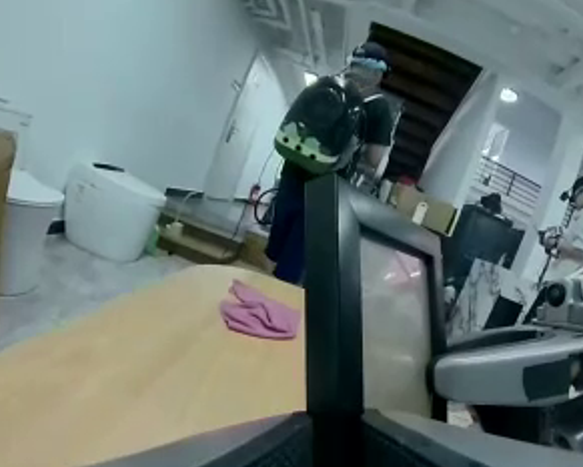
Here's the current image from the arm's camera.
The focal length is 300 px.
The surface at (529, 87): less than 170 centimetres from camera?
nope
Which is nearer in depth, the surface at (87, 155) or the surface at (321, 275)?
the surface at (321, 275)
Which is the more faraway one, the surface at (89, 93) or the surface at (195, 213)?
the surface at (195, 213)
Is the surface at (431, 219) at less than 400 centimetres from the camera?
yep
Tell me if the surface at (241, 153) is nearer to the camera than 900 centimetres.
yep
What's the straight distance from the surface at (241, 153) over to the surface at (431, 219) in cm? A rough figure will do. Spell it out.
three hundred four centimetres
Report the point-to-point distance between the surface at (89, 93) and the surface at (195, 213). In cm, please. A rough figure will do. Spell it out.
one hundred forty-seven centimetres
